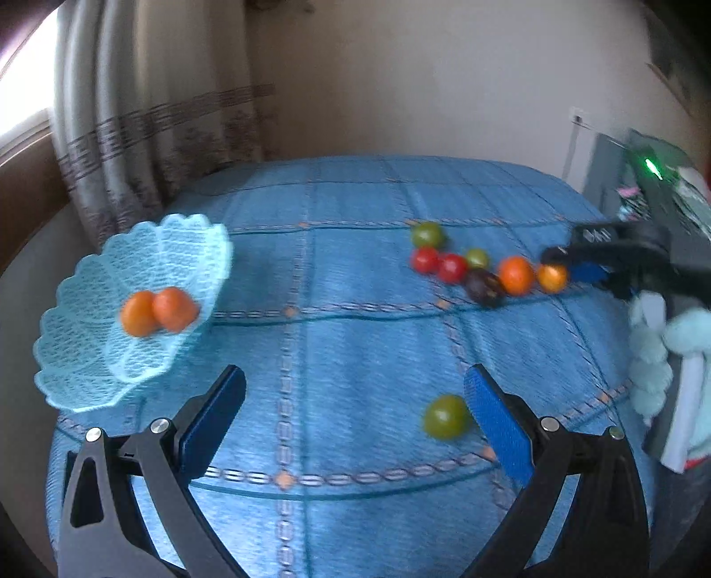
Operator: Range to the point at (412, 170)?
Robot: Approximately 44.3 cm
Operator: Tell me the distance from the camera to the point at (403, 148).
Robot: Approximately 105.9 cm
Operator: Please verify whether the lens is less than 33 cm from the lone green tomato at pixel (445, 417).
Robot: Yes
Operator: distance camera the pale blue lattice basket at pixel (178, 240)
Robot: Approximately 23.4 cm
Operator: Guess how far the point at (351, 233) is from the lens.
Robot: Approximately 29.3 cm
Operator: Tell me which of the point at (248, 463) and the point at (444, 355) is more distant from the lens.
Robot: The point at (444, 355)
